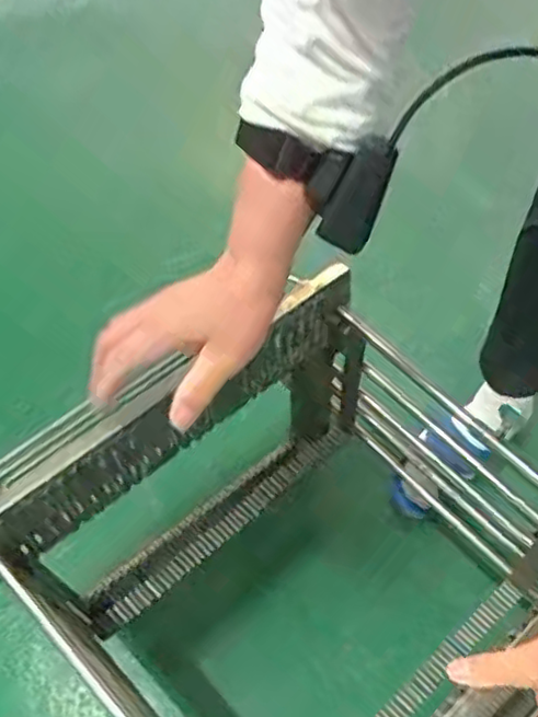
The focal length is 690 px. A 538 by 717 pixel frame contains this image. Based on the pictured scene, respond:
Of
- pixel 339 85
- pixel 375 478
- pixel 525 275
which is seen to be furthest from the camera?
pixel 375 478

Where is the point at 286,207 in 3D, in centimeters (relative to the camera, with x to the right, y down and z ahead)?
(1.5, -10.0, 50.8)

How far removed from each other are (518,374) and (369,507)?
0.277m

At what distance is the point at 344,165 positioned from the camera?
0.468 meters

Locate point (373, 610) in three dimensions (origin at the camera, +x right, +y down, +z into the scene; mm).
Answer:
(140, 342, 878)

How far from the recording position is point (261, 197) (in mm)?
511

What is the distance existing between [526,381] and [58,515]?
0.579 meters

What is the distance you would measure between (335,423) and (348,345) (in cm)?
10.5

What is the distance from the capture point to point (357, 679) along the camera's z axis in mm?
829

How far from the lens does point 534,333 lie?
2.707 feet

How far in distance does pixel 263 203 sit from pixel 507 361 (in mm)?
465

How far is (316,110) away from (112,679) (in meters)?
0.502

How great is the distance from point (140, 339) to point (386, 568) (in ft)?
1.813

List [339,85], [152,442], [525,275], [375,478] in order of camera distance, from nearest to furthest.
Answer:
[339,85]
[152,442]
[525,275]
[375,478]

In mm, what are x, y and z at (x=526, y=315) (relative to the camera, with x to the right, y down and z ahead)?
(310, -49, 817)

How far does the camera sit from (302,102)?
44.9cm

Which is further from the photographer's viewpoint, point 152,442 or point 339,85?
point 152,442

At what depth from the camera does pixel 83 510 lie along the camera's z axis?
631 mm

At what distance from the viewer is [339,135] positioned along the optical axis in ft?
1.490

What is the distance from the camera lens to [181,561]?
758 mm

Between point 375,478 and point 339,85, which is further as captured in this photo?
point 375,478

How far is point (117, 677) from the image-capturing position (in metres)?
0.622

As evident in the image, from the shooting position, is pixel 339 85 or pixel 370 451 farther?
pixel 370 451
